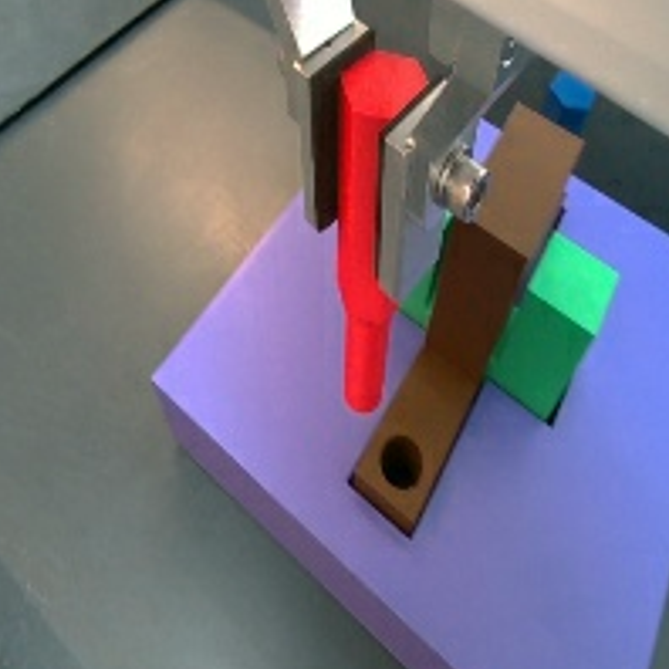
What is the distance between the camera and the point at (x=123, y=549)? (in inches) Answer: About 10.6in.
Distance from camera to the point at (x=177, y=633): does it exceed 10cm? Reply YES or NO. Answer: YES
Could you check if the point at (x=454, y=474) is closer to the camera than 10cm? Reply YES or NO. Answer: NO
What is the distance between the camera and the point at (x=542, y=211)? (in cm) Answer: It's about 19.8cm away.
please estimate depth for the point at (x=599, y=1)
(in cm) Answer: 6.3cm or so.
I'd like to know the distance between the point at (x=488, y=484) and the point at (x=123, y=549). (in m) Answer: That's roughly 0.184m.
